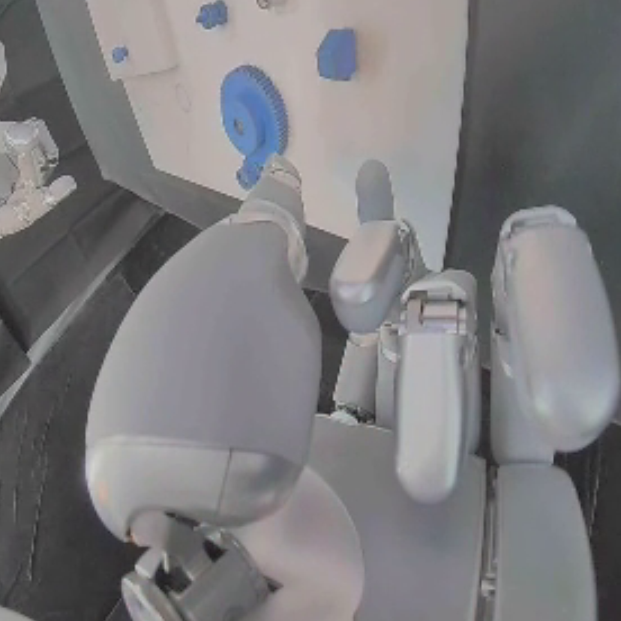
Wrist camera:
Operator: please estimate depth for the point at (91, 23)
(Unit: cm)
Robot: Approximately 27.3cm
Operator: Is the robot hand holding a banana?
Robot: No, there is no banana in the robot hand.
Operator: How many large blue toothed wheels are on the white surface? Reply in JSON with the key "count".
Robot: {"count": 1}
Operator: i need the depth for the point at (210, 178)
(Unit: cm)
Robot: Approximately 30.6cm
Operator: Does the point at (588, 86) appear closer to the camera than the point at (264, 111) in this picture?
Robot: Yes
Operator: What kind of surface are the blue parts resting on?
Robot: A flat, white surface
